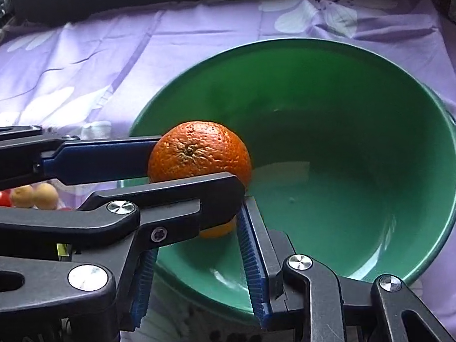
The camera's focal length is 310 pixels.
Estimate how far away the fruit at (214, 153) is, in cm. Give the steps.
Physical size ~ 3.5 cm
Endpoints: (152, 150), (248, 155)
Size in pixels = sqrt((248 - 152)**2 + (155 - 150)**2) = 96 px
Distance = focal length * physical size / size in pixels = 310 * 3.5 / 96 = 11.3 cm
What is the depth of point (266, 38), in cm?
37.5
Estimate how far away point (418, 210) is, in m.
0.146
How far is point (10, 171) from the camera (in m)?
0.106
